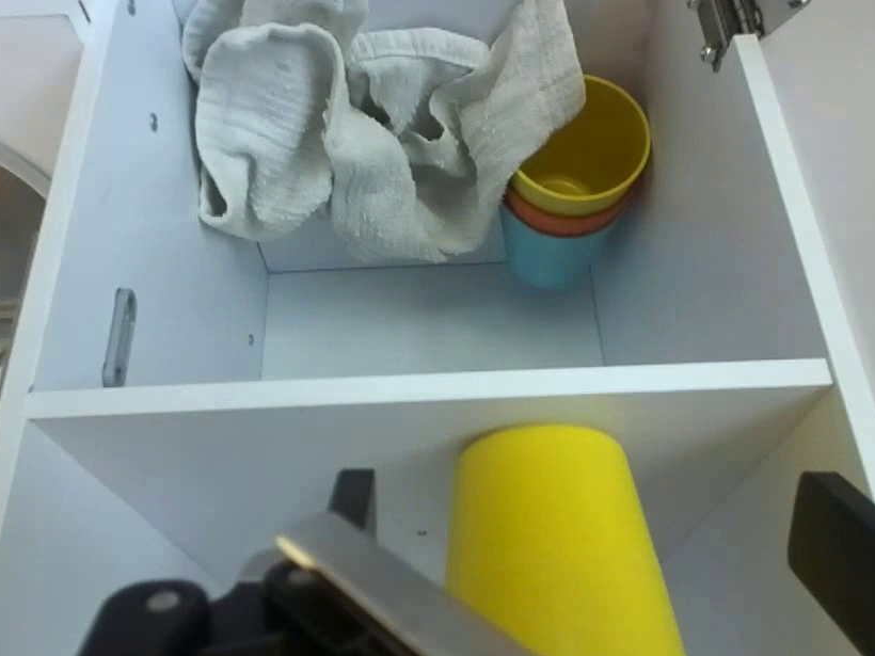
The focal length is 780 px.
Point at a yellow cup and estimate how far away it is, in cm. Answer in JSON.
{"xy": [581, 172], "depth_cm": 44.4}
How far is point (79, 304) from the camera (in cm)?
26.7
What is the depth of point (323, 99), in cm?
40.8
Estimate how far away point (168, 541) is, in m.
0.342
